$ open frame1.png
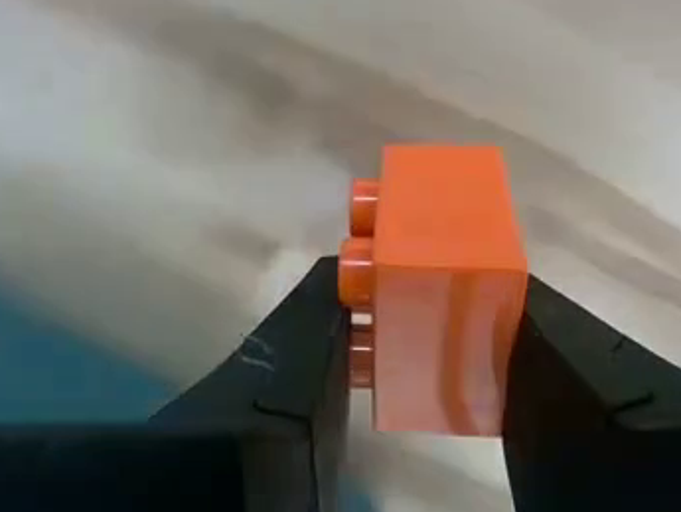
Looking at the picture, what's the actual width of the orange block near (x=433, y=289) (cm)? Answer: roughly 2.4 cm
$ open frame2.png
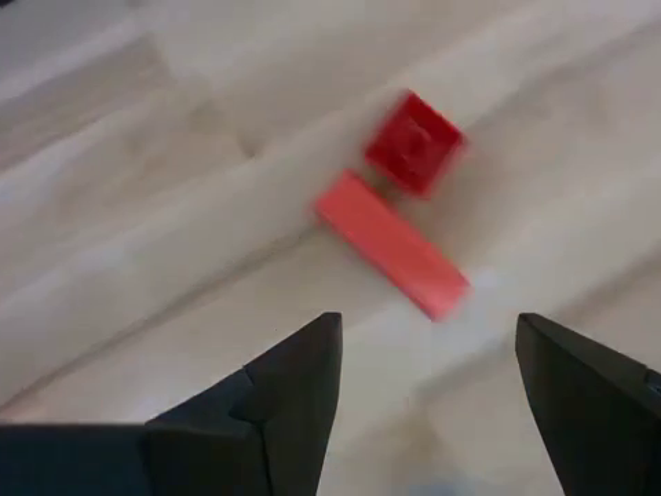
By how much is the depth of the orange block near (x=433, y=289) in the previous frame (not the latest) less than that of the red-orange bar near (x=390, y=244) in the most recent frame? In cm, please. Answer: 11.0 cm
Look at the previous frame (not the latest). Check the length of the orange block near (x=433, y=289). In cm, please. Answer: roughly 4.3 cm
